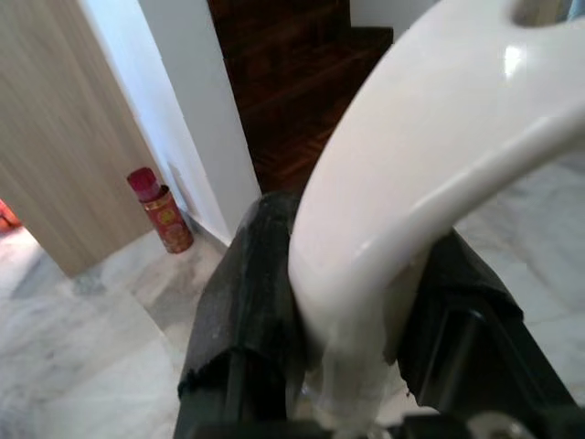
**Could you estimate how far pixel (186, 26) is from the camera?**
I'd say 808 millimeters.

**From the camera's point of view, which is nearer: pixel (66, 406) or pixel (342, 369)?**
Pixel (342, 369) is nearer.

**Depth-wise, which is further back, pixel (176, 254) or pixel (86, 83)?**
I think pixel (176, 254).

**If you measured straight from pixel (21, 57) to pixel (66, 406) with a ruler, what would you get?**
886 millimeters or so.

